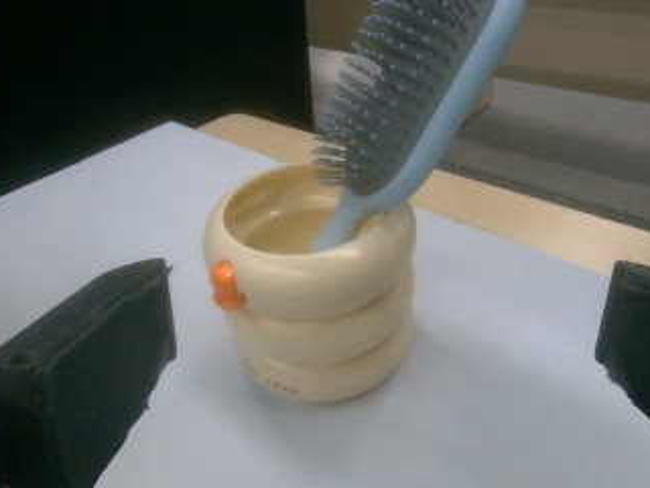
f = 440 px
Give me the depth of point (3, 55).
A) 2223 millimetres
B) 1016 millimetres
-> B
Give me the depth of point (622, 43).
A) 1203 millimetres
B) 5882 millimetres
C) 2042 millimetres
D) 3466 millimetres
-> A
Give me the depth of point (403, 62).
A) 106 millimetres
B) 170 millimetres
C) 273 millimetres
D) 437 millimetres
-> B
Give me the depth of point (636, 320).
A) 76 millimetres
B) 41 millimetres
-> A
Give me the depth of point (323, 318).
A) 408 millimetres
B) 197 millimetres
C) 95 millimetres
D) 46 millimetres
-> B
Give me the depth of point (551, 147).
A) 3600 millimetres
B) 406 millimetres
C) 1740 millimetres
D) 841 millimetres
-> C
